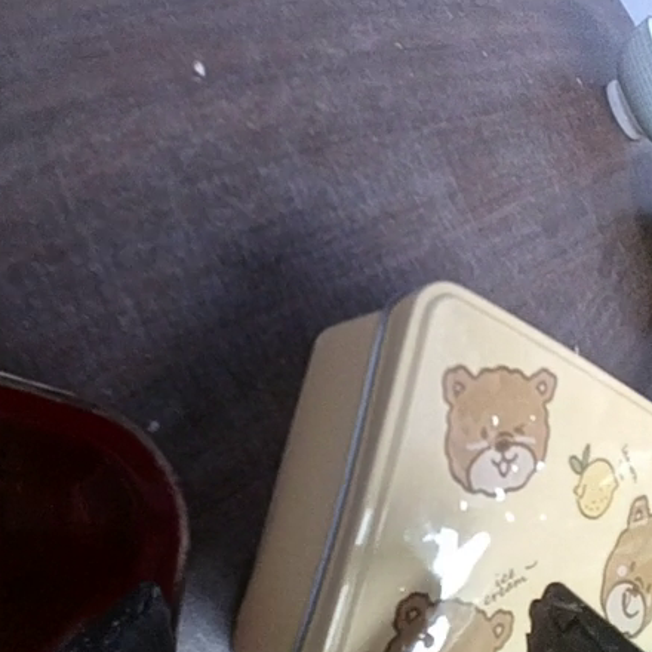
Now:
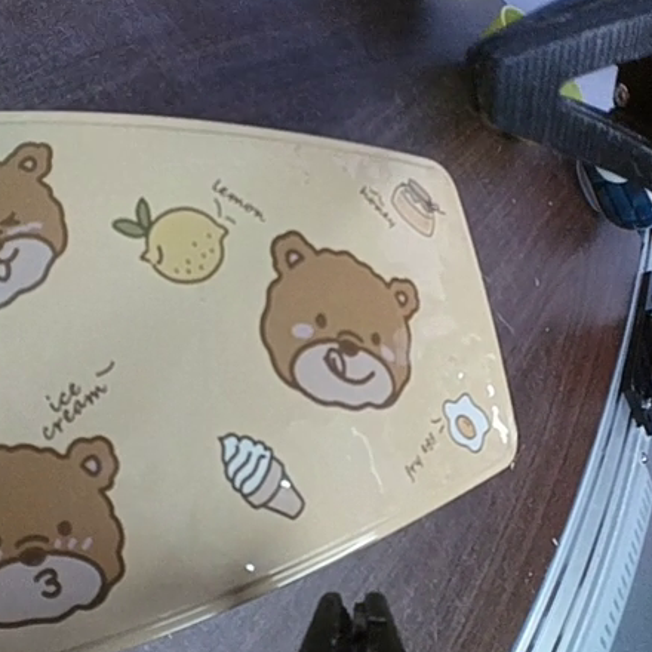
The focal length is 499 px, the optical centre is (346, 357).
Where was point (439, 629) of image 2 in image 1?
out of view
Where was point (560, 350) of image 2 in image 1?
out of view
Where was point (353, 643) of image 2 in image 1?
on the gripper
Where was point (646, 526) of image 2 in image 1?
out of view
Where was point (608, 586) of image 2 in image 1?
out of view
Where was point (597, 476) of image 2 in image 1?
out of view
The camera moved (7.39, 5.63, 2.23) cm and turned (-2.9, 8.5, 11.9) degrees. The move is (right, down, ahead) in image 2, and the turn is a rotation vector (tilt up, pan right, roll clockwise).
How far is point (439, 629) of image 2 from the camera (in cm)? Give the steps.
Match in image 1: out of view, so can't triangulate
Depth ≈ 20.1 cm
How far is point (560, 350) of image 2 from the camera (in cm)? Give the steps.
Match in image 1: out of view, so can't triangulate
Depth ≈ 31.4 cm
